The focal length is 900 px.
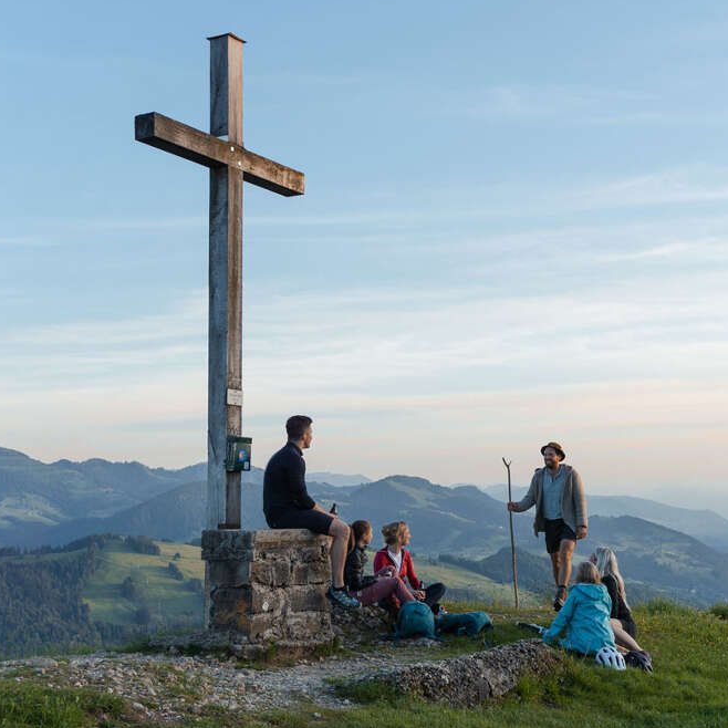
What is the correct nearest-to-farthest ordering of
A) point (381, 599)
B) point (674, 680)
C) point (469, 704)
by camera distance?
point (469, 704) → point (674, 680) → point (381, 599)

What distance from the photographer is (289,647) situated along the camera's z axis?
955cm

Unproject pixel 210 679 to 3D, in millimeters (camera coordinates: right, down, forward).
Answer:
(-1327, 2737, 7811)

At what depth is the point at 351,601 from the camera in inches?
419

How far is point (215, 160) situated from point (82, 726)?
6.77 meters

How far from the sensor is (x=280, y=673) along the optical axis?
8736 millimetres

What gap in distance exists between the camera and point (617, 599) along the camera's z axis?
10926 millimetres

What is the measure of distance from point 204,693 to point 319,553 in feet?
10.1

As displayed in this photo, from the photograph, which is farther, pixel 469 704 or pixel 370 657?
pixel 370 657

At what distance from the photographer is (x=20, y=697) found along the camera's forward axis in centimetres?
600

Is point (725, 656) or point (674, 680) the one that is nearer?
point (674, 680)

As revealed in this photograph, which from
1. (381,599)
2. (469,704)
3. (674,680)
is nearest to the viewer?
(469,704)

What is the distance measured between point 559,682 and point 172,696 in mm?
3948

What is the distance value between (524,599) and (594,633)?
44.6 ft

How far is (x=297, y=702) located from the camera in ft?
24.3

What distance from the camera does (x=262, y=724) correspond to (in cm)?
648

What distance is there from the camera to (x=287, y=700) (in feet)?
24.3

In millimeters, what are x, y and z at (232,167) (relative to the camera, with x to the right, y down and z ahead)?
(-1581, -2370, 10879)

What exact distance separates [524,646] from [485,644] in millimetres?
1701

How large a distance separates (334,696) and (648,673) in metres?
3.76

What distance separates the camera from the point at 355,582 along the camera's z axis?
11299 mm

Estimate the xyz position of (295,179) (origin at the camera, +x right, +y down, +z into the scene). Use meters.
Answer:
(-0.90, -2.44, 11.93)

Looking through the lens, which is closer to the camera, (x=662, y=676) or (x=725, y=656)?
(x=662, y=676)
